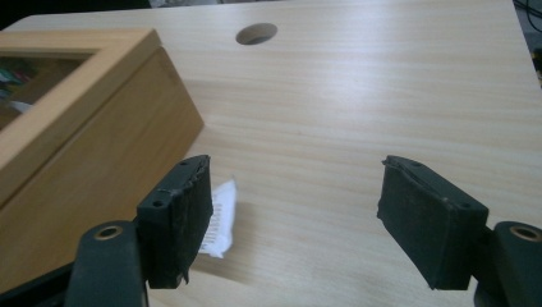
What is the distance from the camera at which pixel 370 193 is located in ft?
0.57

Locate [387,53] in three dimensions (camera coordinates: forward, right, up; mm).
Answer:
(257, 109, 93)

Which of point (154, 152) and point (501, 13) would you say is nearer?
point (154, 152)

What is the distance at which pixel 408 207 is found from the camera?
0.08m

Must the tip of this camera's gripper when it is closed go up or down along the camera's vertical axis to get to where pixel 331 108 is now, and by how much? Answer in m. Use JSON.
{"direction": "up", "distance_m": 0.043}

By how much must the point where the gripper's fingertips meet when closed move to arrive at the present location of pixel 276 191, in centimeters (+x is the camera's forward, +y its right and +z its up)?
(7.4, -0.5, -1.9)

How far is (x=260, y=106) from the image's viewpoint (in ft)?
0.80

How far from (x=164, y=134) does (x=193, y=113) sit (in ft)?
0.12

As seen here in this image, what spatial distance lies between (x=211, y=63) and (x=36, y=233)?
0.23 meters

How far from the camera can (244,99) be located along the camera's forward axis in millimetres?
253

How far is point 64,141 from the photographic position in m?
0.14

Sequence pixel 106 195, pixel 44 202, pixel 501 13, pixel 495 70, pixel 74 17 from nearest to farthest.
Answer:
1. pixel 44 202
2. pixel 106 195
3. pixel 495 70
4. pixel 501 13
5. pixel 74 17

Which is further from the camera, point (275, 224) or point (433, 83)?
point (433, 83)

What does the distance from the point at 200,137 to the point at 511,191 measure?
0.701ft

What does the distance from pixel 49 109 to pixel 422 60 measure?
27.0 cm

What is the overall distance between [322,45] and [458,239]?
0.840ft

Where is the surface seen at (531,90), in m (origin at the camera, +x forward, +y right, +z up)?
(0.199, 0.188, 0.046)

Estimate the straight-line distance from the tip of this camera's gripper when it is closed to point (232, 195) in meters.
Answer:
0.06

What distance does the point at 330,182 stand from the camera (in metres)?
0.18

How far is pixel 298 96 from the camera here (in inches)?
9.53

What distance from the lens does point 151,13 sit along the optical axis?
43.5 cm

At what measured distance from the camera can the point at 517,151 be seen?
17.2 centimetres

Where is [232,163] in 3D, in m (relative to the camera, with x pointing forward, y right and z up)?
(0.209, -0.029, -0.007)

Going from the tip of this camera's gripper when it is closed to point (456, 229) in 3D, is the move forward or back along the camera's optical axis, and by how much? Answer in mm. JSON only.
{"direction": "back", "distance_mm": 47}

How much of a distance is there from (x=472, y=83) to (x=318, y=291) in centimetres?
19.5

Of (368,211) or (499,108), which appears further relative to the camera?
(499,108)

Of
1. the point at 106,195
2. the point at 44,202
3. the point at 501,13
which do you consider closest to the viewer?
the point at 44,202
